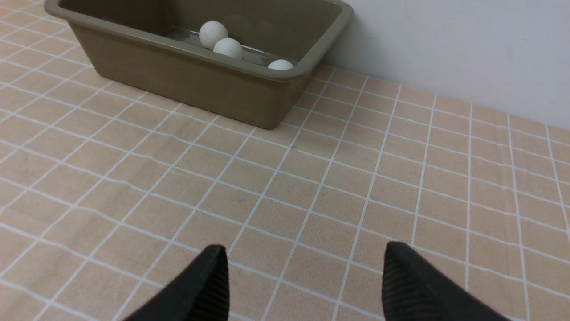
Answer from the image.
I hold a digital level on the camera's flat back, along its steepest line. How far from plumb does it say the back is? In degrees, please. 41
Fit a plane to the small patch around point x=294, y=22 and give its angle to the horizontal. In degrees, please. 86
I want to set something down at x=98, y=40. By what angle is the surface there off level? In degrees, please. 74
